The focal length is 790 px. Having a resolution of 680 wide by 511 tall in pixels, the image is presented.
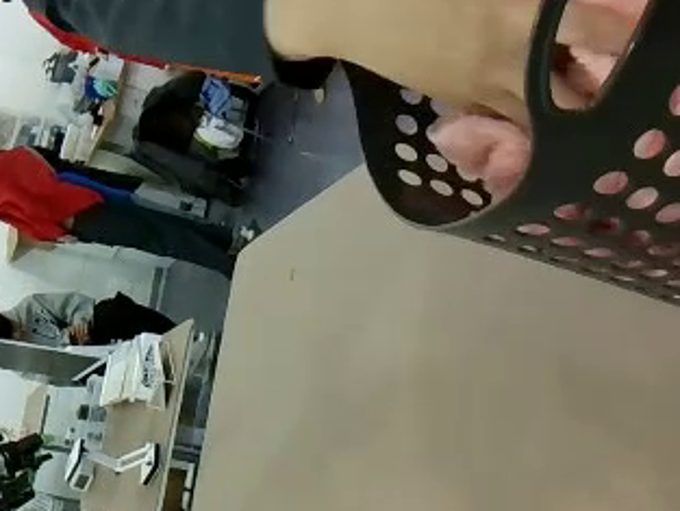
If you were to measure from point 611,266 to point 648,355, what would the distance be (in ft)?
0.475

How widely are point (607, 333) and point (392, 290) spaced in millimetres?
318

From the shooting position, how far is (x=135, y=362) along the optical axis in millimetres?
2366

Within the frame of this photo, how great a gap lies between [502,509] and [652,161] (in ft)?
1.112

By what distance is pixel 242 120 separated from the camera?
407.9 cm

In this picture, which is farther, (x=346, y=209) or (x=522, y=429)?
(x=346, y=209)

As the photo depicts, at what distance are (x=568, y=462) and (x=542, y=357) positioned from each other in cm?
8.7

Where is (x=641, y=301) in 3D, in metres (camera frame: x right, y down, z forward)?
(0.200, 0.025, 0.495)

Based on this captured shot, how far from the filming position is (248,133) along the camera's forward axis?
440.1 cm

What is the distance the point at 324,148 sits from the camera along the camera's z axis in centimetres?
346.4

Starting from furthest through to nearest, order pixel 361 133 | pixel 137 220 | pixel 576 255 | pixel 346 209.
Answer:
pixel 137 220
pixel 346 209
pixel 361 133
pixel 576 255

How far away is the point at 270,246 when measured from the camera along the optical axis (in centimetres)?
117.5

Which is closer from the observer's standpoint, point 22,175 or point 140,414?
point 140,414

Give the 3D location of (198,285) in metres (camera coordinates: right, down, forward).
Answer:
(-0.860, 0.180, 4.771)

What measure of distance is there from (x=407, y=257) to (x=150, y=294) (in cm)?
413.5

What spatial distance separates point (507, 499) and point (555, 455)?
56 mm

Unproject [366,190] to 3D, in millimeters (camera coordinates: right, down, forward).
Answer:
(31, -77, 925)

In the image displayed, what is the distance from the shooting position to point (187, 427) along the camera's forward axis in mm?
2032

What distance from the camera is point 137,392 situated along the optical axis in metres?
2.239

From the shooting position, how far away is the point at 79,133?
3.984 metres

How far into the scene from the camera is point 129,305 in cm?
389.5

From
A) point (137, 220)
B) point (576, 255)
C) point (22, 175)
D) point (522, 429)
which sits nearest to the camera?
point (576, 255)
